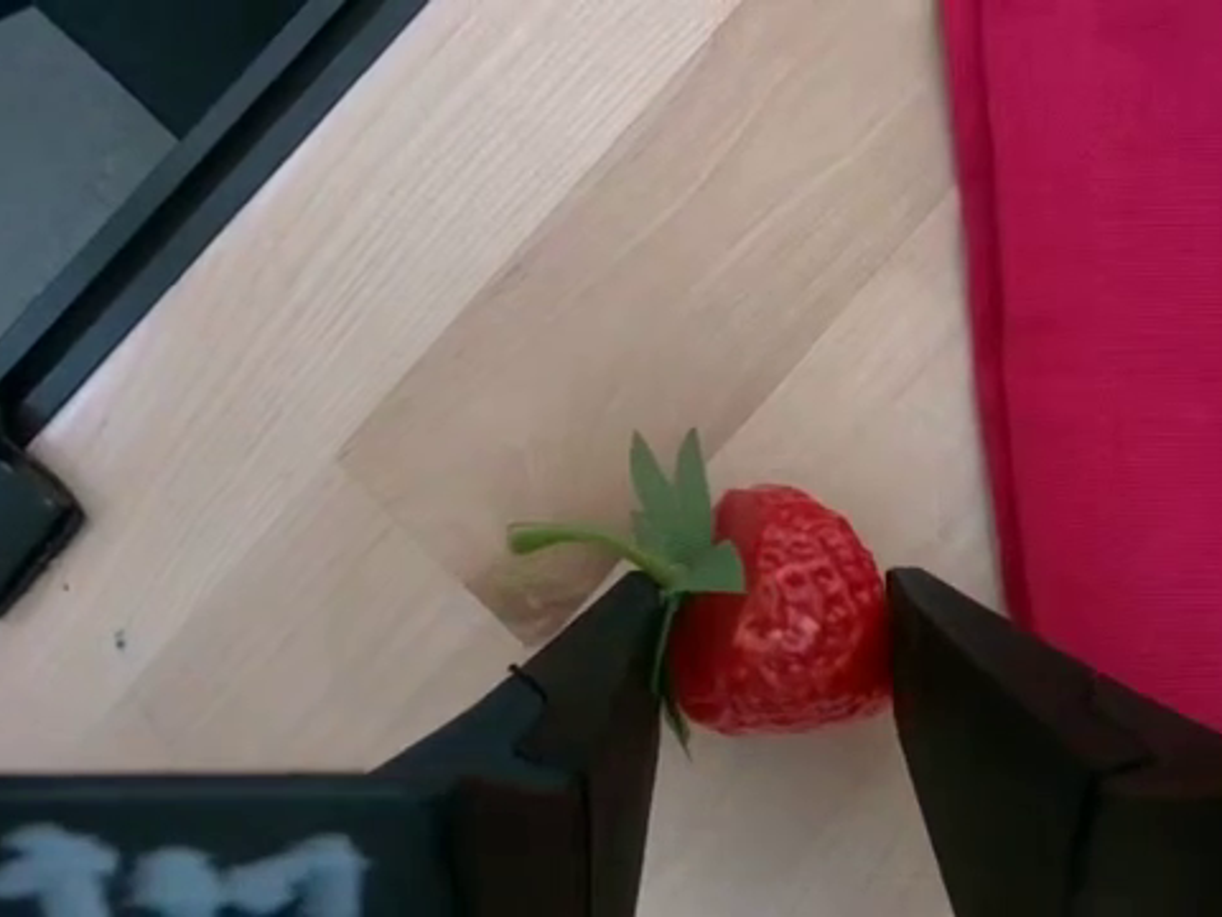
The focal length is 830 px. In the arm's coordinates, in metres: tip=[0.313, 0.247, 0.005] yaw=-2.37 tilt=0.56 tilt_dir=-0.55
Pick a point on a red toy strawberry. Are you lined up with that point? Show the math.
Red toy strawberry: at (772, 661)
Where the gripper would land: (773, 603)
Offset right in the picture ~ 0.001 m
Offset up in the picture ~ -0.006 m
Picture right, in the arm's axes = (cos(yaw), sin(yaw)) = (cos(-2.37), sin(-2.37)) = (-0.717, -0.697)
Picture up, in the arm's axes = (-sin(yaw), cos(yaw)) = (0.697, -0.717)
Move = offset right * picture right + offset up * picture up = 0.001 * (-0.717, -0.697) + (-0.006) * (0.697, -0.717) = (-0.005, 0.004) m
Target = tip + move = (0.313, 0.247) + (-0.005, 0.004) = (0.308, 0.251) m
Distance to move = sqrt((-0.005)**2 + 0.004**2) = 0.006 m
Lined up (within 0.02 m)? 0.006 < 0.02, so yes
